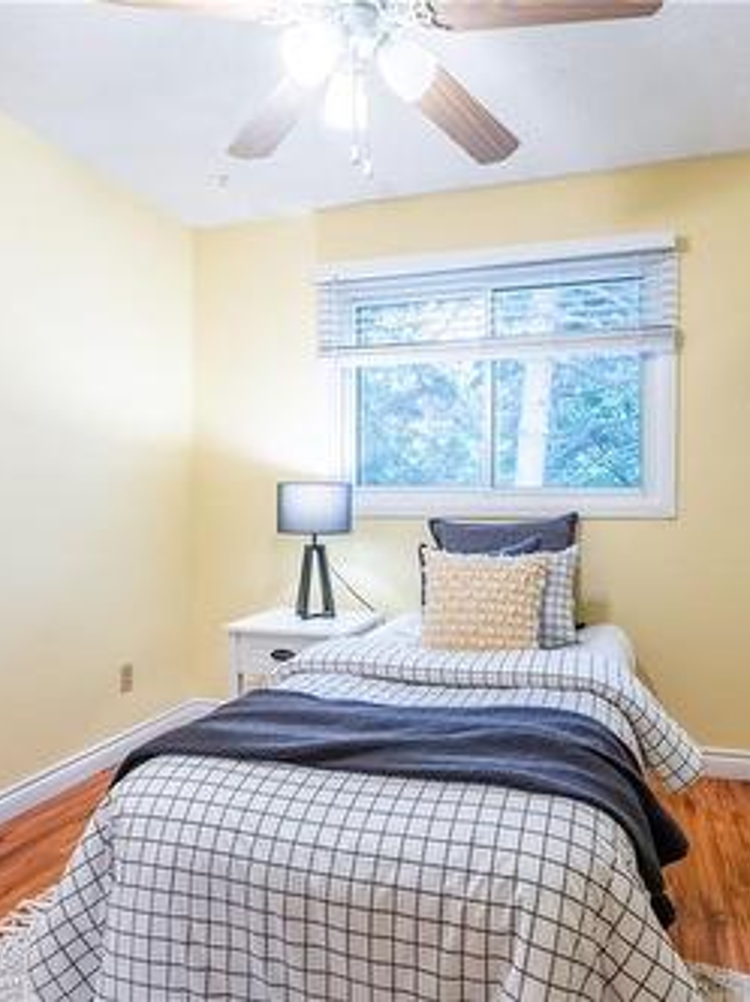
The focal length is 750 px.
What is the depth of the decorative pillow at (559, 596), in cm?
261.3
